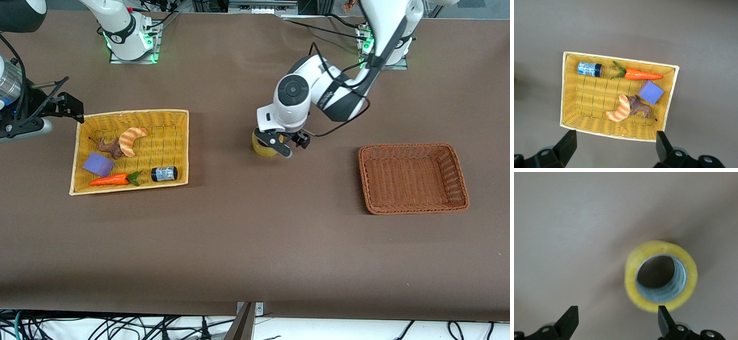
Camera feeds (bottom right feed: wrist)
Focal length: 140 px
The sideways and vertical offset from the gripper's axis to the tape located at (631,276) is two centimetres to the right and three centimetres up.
